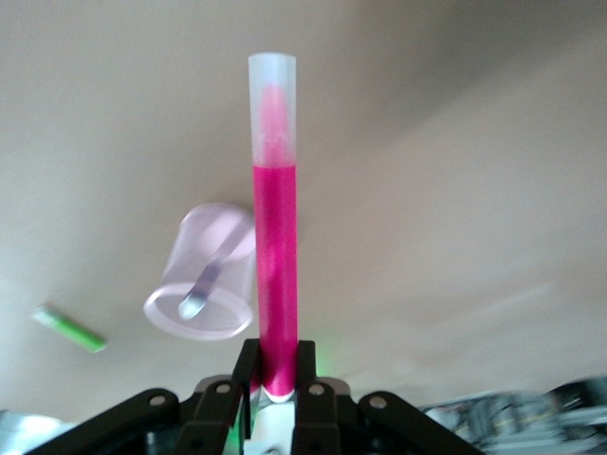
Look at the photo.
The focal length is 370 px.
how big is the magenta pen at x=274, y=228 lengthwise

Around 131 millimeters, longest side.

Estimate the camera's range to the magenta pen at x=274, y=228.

It's about 129 millimeters away.

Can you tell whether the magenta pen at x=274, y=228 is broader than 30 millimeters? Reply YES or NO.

NO

